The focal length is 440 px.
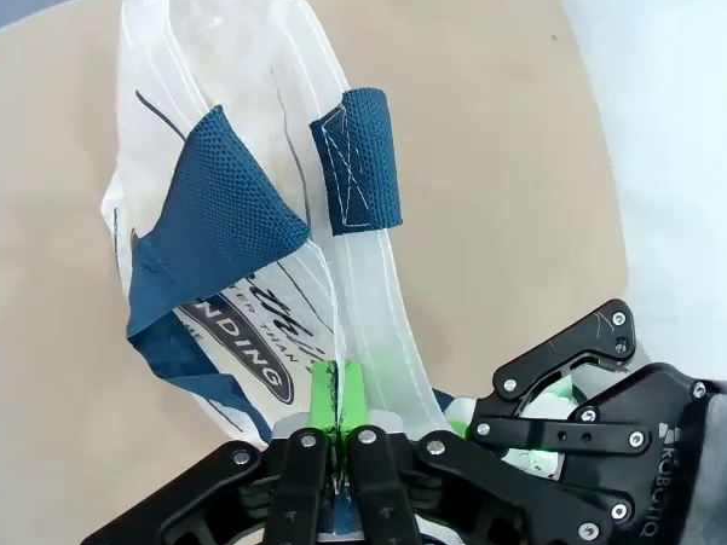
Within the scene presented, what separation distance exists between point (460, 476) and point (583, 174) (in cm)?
65.1

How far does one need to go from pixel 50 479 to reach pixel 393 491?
15.07 inches

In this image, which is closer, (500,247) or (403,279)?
(403,279)

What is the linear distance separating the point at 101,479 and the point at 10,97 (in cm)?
34.6

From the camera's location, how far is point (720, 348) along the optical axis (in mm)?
598

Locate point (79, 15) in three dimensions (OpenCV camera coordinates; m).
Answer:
(-0.248, -0.229, 0.277)

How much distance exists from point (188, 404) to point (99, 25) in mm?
349

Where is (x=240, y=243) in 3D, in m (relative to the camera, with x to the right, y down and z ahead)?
(-0.036, -0.009, 0.124)

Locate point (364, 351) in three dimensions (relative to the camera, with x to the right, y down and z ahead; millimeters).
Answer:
(0, 26, 142)

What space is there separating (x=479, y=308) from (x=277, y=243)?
17.10 inches

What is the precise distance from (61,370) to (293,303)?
0.288 m

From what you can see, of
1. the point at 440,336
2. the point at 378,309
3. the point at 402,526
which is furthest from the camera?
the point at 440,336

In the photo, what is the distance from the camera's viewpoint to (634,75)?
0.600m

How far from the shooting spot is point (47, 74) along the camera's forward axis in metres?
0.273

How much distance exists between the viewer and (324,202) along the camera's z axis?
129mm

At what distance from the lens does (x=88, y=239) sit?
309 millimetres

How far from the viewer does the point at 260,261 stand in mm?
125

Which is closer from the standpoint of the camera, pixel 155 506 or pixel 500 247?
pixel 155 506

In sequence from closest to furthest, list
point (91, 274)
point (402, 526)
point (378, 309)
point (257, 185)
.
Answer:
point (402, 526) → point (257, 185) → point (378, 309) → point (91, 274)

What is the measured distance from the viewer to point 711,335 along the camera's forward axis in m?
0.611

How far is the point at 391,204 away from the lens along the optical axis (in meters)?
0.126

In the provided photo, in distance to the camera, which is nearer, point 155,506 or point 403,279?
point 155,506

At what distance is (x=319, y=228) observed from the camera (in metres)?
0.133
